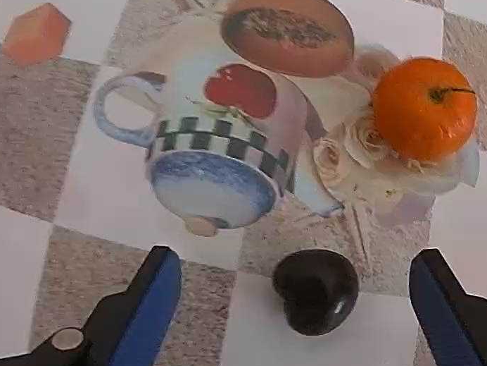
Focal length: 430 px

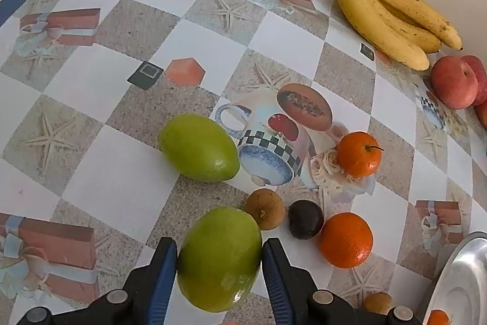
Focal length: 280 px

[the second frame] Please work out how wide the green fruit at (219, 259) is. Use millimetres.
The green fruit at (219, 259): about 34 mm.
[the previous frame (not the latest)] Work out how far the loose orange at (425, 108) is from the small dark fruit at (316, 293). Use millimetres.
Just about 67 mm.
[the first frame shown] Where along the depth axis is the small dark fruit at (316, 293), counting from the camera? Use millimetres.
Estimated at 122 mm.
